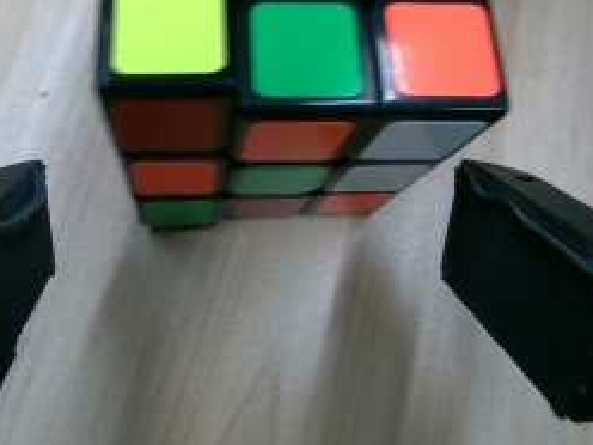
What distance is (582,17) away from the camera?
0.152m

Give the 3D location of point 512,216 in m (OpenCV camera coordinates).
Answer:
(0.031, -0.001, 0.080)

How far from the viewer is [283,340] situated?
0.380ft

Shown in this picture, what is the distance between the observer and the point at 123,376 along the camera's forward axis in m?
0.108

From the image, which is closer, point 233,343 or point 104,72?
point 104,72

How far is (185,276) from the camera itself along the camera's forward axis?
116 mm

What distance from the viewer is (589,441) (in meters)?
0.120

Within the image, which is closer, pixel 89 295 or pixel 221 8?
pixel 221 8

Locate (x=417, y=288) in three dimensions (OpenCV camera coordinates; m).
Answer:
(0.027, 0.015, 0.124)

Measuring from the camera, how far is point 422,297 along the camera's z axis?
0.123 m

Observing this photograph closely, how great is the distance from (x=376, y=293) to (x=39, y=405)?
0.077m

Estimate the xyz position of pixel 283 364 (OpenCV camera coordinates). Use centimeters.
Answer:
(-0.3, 3.1, 11.5)

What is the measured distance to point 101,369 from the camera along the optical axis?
108 mm

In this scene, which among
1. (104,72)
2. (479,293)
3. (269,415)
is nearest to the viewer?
(104,72)

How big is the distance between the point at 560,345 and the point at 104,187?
94 mm

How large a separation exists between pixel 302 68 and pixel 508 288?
0.149ft

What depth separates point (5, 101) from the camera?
0.120 m

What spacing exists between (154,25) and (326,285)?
0.073 meters

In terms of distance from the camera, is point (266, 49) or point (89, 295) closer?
point (266, 49)

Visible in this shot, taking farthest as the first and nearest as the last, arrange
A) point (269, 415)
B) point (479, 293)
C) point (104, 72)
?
point (269, 415), point (479, 293), point (104, 72)

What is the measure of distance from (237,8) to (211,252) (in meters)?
0.062

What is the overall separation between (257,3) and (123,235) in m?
0.067

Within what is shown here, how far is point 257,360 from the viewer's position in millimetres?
114
